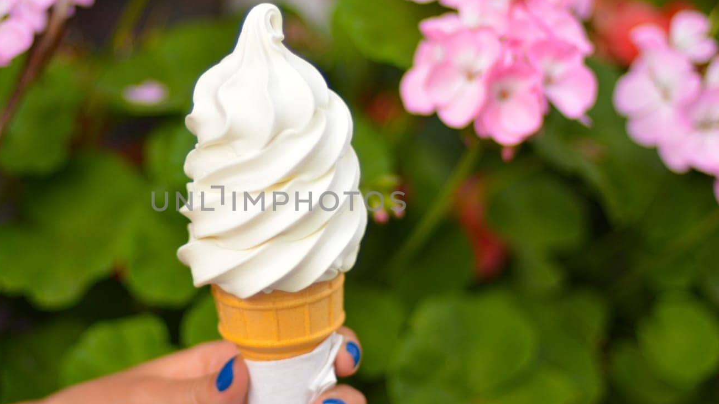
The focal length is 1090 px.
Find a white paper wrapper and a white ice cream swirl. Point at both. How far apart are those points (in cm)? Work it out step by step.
White paper wrapper: at (285, 402), depth ~ 44.0 cm
White ice cream swirl: at (271, 158), depth ~ 41.8 cm
Difference in the image plane ~ 9.7 cm
Depth difference = 44.0 - 41.8 = 2.2 cm
Total distance = sqrt(difference in the image plane**2 + depth difference**2) = sqrt(9.7**2 + 2.2**2) = 9.9 cm
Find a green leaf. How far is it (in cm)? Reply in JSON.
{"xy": [478, 387], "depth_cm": 57.0}
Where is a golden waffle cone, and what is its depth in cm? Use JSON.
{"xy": [281, 319], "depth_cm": 42.9}
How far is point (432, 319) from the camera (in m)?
0.57
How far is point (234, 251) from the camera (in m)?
0.42
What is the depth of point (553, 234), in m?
0.65
